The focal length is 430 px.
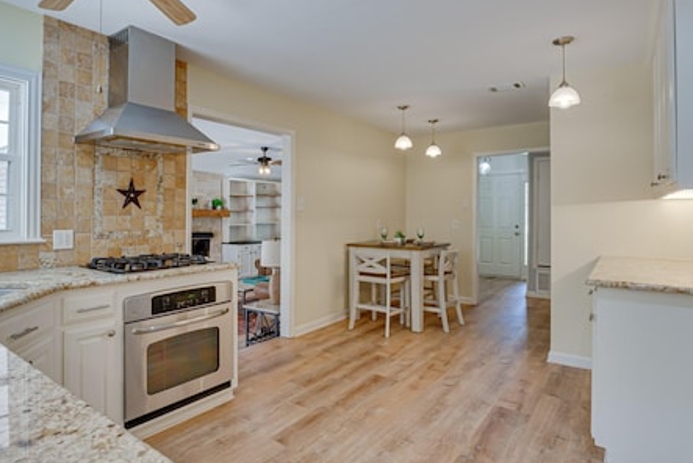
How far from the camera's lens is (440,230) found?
618cm

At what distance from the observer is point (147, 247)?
290 cm

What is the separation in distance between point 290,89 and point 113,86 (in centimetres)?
167

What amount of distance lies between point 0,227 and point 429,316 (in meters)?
4.40

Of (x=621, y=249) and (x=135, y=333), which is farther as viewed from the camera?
(x=621, y=249)

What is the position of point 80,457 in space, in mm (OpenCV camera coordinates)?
(-348, 294, 537)

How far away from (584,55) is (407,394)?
2.73 meters

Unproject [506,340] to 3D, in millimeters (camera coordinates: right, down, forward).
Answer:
(1487, 1023, 4433)

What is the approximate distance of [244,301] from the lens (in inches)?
179

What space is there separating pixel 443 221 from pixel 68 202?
15.7 ft

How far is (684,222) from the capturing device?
11.1 ft

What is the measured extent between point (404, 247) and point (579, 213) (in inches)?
62.3

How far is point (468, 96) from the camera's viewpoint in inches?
168

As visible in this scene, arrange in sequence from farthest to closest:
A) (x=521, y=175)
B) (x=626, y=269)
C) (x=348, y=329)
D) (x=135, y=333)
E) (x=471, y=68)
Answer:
1. (x=521, y=175)
2. (x=348, y=329)
3. (x=471, y=68)
4. (x=626, y=269)
5. (x=135, y=333)

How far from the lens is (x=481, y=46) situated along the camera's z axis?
9.96 ft

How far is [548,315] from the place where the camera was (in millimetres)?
5487

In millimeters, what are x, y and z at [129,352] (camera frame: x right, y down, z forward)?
(-1161, 640, 2181)

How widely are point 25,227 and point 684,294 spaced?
3.35 m

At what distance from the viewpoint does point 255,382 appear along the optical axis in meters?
3.12

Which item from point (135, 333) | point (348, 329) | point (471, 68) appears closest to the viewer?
point (135, 333)

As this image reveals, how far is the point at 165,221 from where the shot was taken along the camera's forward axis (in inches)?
119

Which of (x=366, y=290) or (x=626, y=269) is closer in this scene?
(x=626, y=269)

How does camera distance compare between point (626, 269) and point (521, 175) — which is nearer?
point (626, 269)
